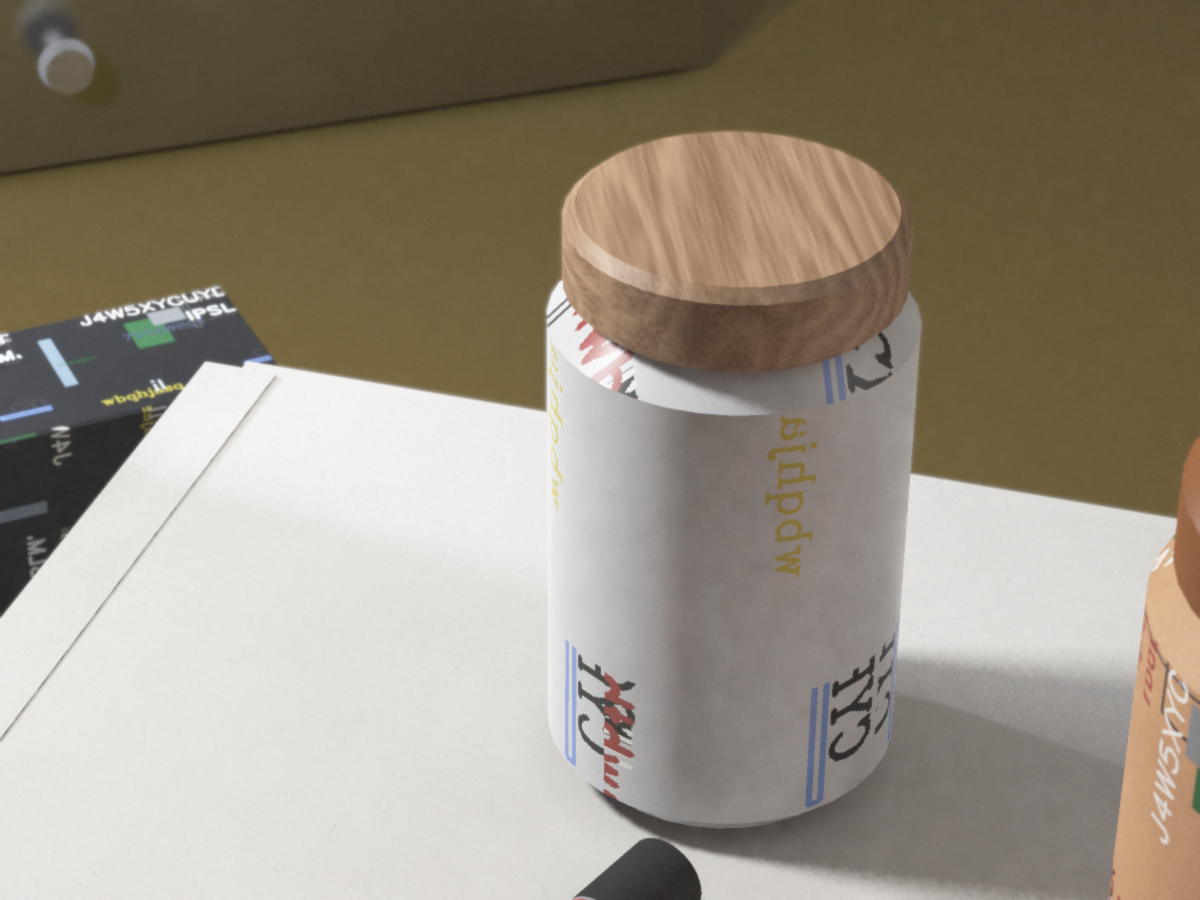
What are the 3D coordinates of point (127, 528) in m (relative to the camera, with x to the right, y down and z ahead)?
(-0.091, 0.015, 0.601)

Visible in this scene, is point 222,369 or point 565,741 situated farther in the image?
point 222,369

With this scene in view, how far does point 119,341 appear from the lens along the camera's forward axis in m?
0.92

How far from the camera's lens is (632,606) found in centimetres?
50.1

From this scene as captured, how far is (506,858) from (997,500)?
14.3 cm

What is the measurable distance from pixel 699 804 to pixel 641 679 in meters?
0.03

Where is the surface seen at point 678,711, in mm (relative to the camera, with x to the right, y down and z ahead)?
(13, 43, 508)

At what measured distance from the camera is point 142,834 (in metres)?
0.53

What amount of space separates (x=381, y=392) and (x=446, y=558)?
0.06 metres

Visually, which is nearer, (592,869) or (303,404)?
(592,869)

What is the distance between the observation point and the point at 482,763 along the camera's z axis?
21.34 inches

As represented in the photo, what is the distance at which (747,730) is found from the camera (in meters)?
0.51

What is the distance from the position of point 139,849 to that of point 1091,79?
1.26 metres

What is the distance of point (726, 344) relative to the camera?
0.47m

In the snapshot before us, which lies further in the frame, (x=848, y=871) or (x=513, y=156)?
(x=513, y=156)

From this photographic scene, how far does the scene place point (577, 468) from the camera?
49.7 cm

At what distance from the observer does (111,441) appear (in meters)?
0.89
